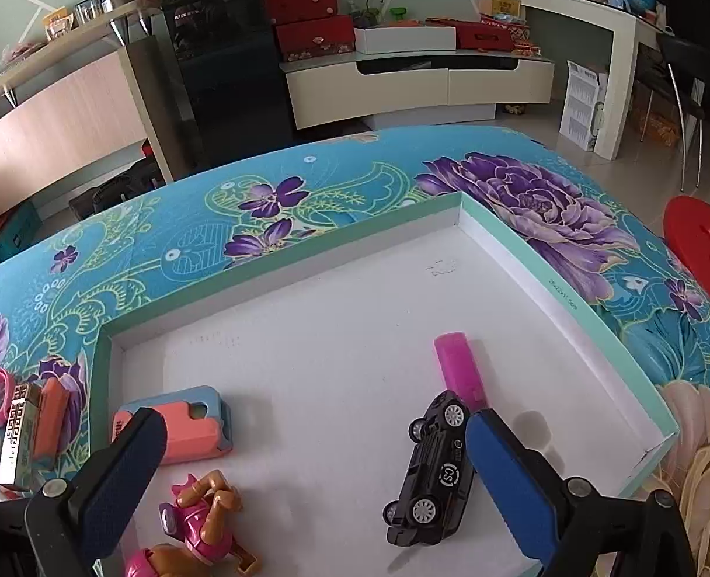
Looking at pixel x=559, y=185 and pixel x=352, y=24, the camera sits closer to pixel x=559, y=185.
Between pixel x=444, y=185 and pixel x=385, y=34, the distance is 117.7 cm.
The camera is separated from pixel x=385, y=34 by 111.2 cm.
